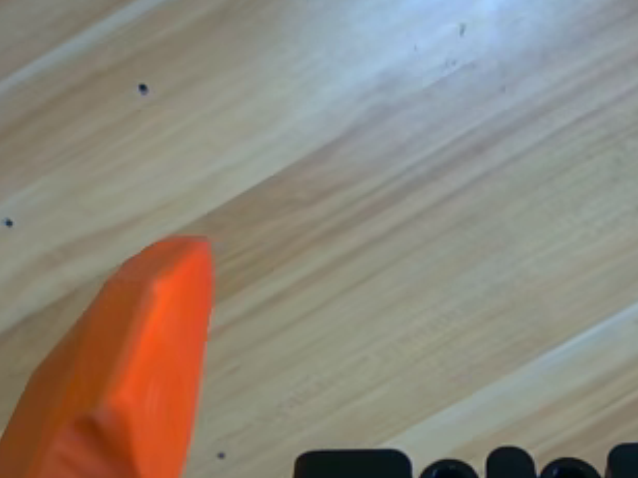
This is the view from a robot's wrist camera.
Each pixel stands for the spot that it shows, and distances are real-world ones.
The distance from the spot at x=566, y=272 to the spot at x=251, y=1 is 173 mm.
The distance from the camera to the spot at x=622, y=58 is 302 mm.
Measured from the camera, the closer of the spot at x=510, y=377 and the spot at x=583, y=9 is the spot at x=583, y=9.
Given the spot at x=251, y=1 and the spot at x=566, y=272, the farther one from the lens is the spot at x=566, y=272.
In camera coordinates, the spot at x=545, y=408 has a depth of 377 mm.
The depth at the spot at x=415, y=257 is 332 mm.
